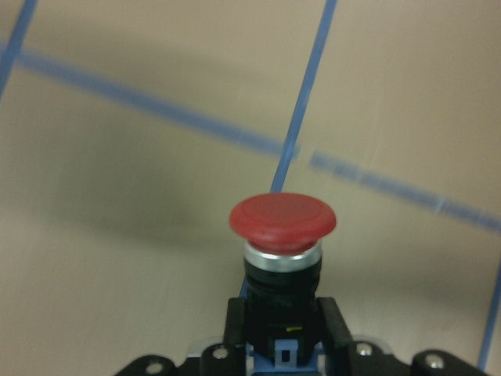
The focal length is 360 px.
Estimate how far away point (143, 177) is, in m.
0.298
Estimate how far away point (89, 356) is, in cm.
28.4
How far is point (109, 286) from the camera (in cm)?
28.9
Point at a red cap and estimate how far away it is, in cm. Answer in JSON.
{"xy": [282, 223], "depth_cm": 12.5}
